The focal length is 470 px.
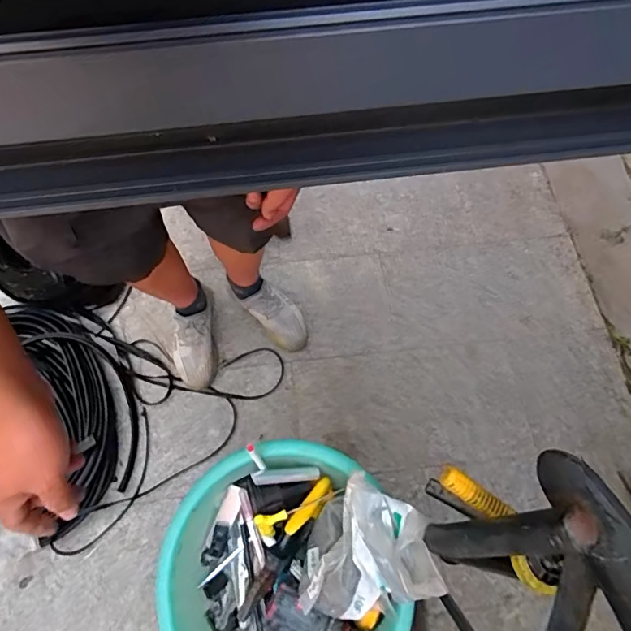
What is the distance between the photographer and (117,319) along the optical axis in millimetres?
1280

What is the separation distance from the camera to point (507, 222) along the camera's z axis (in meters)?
1.428

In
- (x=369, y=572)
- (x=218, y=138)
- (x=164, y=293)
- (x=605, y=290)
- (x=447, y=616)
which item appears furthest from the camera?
(x=605, y=290)

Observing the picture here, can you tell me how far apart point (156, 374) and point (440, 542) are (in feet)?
2.959

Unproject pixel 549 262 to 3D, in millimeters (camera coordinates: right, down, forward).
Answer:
(684, -161, 1386)

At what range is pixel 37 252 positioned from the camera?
2.304ft

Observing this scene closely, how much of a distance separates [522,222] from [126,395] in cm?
124.5

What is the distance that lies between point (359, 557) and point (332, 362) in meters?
0.738

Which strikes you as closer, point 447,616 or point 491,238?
point 447,616

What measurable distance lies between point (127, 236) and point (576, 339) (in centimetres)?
120.2

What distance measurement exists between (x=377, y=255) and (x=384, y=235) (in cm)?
7.3

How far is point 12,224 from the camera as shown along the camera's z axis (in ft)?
2.189

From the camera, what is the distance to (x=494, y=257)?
1.371 m

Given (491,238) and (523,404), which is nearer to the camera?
(523,404)

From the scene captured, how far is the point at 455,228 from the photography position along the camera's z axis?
1.408 m

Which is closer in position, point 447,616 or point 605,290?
point 447,616

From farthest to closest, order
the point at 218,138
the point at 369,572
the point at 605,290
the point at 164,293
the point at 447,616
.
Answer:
the point at 605,290 → the point at 447,616 → the point at 164,293 → the point at 369,572 → the point at 218,138

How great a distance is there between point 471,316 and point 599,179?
61.2 centimetres

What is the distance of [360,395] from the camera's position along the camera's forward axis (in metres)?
1.256

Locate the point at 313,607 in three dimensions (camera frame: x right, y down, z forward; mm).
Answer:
(-5, 353, 613)

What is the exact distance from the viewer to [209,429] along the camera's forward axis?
1213mm

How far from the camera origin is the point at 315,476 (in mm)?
694

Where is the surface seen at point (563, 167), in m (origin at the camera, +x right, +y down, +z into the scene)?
(0.776, -0.469, 1.452)
